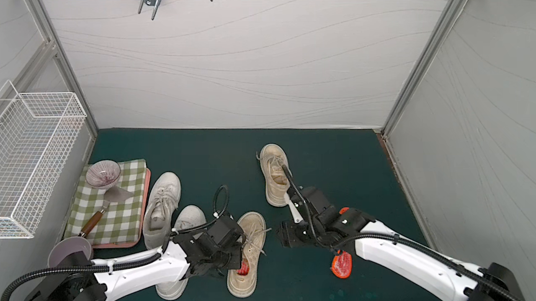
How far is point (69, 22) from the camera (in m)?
0.920
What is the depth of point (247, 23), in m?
0.930
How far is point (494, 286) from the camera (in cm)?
41.8
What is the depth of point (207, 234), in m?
0.666
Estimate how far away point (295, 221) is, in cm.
75.0
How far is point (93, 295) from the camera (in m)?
0.426
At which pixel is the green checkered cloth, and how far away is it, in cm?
(122, 221), 97.5 cm
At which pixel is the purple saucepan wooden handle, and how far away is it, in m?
(60, 252), 0.868 m
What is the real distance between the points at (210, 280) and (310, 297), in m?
0.277
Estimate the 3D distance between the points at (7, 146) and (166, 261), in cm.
50.7
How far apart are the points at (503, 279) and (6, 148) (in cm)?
98.5
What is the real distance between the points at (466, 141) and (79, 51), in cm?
119.5
